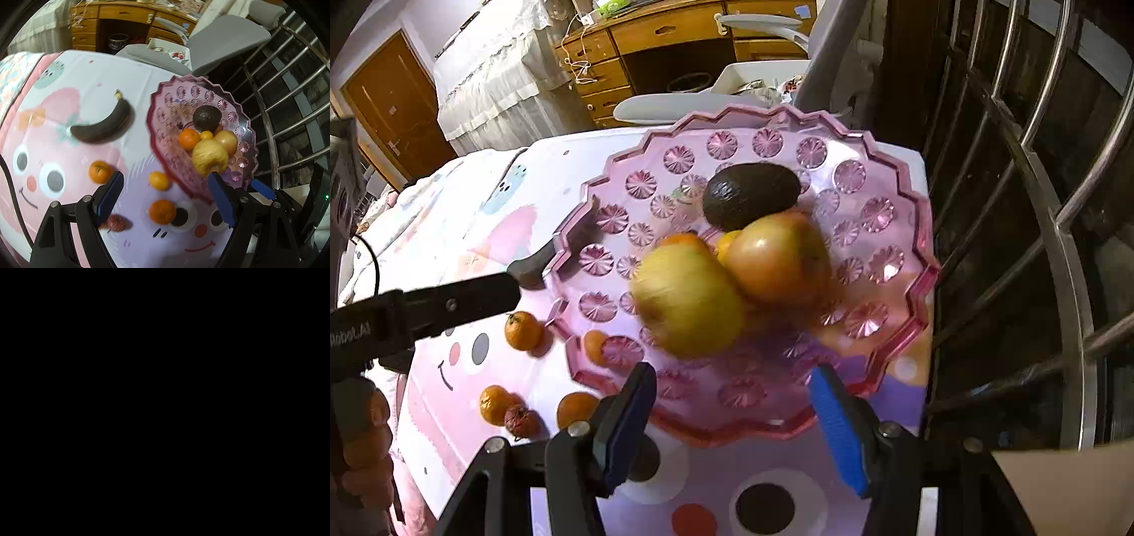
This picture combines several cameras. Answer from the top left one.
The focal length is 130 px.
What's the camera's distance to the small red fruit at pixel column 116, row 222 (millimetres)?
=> Approximately 155 mm
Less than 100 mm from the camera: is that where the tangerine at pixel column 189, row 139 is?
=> No
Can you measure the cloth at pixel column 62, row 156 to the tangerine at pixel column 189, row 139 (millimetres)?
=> Approximately 247 mm
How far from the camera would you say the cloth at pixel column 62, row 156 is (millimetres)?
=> Approximately 179 mm
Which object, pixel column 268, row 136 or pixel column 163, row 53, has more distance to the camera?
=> Pixel column 163, row 53
